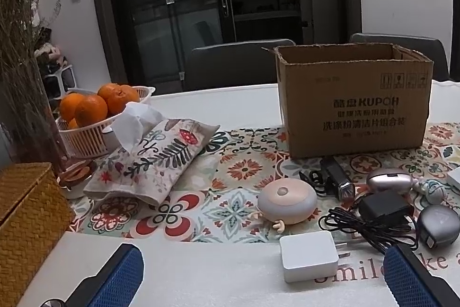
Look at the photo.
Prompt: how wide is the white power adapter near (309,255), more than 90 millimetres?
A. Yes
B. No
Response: B

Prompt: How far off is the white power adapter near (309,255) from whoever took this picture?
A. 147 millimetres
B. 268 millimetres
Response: B

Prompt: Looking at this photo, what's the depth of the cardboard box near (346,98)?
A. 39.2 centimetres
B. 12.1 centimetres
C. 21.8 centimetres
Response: A

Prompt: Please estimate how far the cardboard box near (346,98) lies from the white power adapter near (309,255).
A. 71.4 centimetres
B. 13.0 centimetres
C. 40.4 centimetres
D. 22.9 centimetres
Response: D

